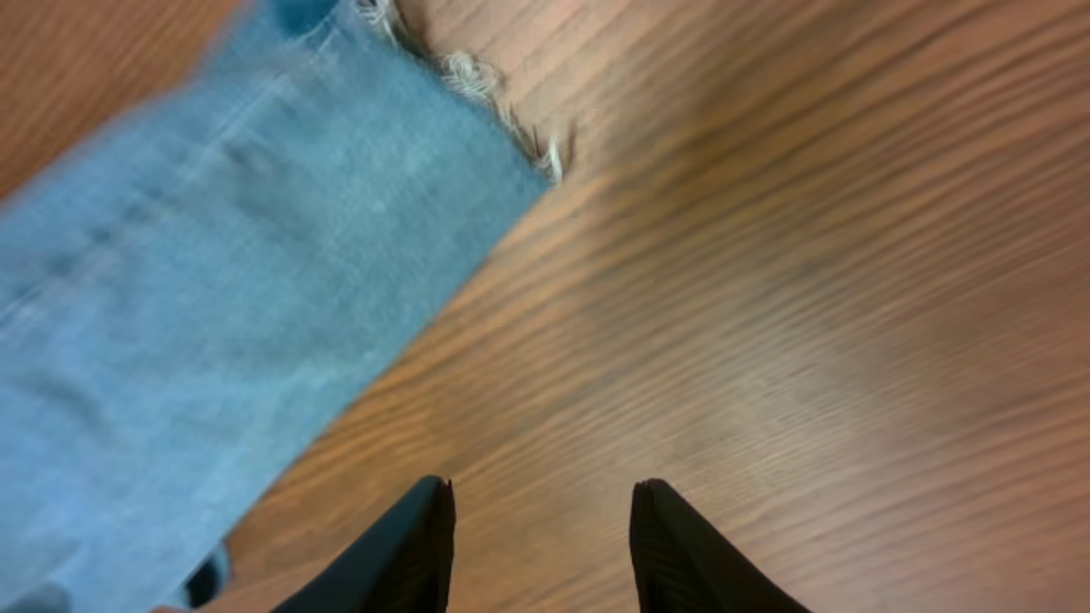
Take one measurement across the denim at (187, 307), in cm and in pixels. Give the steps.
Actual span ≈ 16.3 cm
Edges: (45, 172), (319, 432)
Span in the image = √((319 - 45)² + (432 - 172)²) = 378 px
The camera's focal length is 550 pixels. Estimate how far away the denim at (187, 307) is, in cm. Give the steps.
Depth = focal length · actual span / span in the image = 550 · 16.3 / 378 = 23.7 cm
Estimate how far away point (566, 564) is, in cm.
28.0
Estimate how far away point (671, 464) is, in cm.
24.7
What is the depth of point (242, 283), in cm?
23.8
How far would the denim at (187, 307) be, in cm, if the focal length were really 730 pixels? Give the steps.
Depth = focal length · actual span / span in the image = 730 · 16.3 / 378 = 31.5 cm
